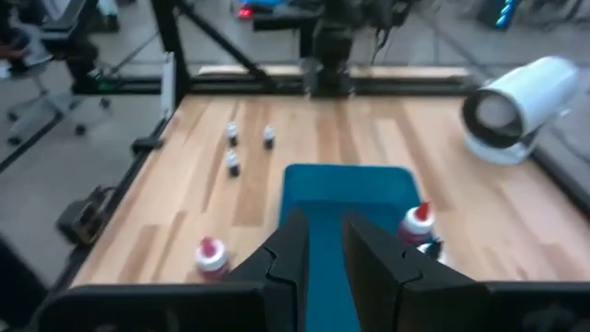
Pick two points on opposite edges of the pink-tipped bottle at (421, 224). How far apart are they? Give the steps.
True span ≈ 3.1 cm
Opposite edges: (406, 216), (432, 230)
Span in the image = √((432 - 406)² + (230 - 216)²) = 30 px
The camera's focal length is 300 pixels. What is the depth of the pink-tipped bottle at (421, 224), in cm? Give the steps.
Distance = focal length · true span / span in the image = 300 · 3.1 / 30 = 31.0 cm
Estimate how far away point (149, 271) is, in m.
0.388
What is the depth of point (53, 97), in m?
2.253
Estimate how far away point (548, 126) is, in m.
0.494
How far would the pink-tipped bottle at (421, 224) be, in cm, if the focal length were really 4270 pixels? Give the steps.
Distance = focal length · true span / span in the image = 4270 · 3.1 / 30 = 441.2 cm
